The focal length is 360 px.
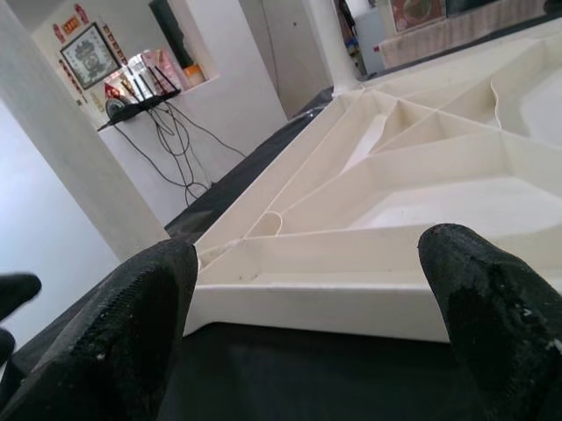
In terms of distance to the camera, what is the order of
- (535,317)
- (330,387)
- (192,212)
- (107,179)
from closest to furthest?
(535,317), (330,387), (107,179), (192,212)

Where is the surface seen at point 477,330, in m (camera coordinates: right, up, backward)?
(0.040, -0.025, -0.074)

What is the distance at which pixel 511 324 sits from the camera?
6.4 cm

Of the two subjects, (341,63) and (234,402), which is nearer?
(234,402)

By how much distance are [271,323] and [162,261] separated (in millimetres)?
147

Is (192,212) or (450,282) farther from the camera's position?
(192,212)

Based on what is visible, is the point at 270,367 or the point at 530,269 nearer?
the point at 530,269

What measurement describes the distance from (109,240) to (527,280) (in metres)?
0.269

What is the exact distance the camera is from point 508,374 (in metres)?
0.064

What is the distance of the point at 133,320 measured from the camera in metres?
0.065

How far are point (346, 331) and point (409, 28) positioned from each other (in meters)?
1.083

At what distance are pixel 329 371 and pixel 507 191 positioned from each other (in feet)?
0.499

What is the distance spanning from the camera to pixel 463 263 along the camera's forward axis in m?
0.079

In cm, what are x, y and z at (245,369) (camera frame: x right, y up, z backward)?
(-2.3, -9.2, -20.4)

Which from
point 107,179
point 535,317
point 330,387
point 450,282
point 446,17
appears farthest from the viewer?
point 446,17

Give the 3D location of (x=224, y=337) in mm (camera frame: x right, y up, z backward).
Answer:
(-40, -84, -231)

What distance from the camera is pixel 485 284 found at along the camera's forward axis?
71mm

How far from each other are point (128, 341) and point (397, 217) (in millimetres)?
211

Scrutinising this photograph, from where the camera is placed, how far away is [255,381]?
7.68 inches

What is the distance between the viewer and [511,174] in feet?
0.745

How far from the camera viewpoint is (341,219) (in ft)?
0.878

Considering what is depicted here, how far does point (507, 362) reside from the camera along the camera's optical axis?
0.211ft

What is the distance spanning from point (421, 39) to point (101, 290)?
1.171 meters
